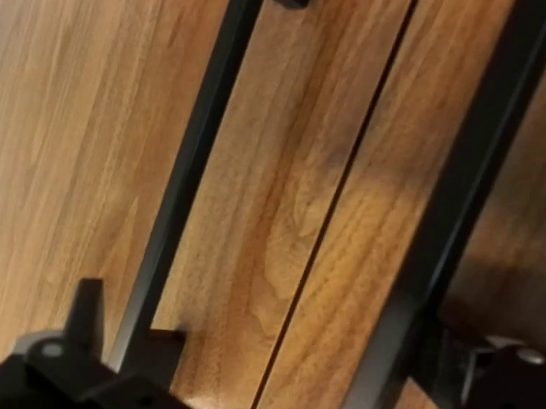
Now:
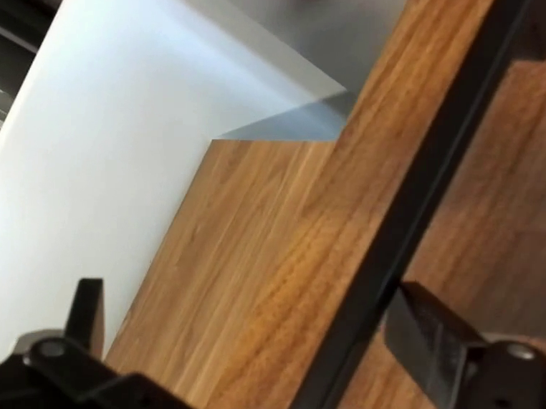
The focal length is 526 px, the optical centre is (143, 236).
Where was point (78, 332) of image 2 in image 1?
on the gripper
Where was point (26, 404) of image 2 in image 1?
on the gripper
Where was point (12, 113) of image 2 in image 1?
out of view
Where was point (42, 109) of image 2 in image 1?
out of view
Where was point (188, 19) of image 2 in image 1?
out of view
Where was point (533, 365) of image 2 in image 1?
on the gripper
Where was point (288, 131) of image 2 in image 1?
out of view
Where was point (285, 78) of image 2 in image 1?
out of view
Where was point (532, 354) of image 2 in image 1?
on the gripper
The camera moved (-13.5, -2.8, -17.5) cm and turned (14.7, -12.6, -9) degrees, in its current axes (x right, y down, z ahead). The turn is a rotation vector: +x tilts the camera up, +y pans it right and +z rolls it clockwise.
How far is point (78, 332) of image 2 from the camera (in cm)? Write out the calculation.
Same point in image 1: it moves with the camera, so can't triangulate
Depth by eye ≈ 12.6 cm
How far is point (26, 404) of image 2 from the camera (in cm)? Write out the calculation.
Same point in image 1: it moves with the camera, so can't triangulate
Depth by eye ≈ 11.2 cm
